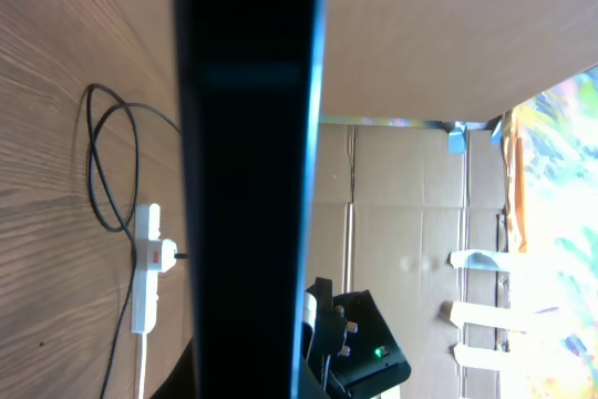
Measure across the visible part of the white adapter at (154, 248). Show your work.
Real size ≈ 20.4 cm
Edges: (151, 328), (157, 204)
Size in pixels = √((157 - 151)² + (328 - 204)²) = 124 px
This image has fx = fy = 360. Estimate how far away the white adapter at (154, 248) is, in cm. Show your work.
Depth = focal length · real size / size in pixels = 360 · 20.4 / 124 = 59.2 cm
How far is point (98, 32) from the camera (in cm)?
42.0
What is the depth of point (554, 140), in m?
0.942
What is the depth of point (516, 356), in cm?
93.2
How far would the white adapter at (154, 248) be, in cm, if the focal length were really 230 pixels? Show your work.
Depth = focal length · real size / size in pixels = 230 · 20.4 / 124 = 37.8 cm
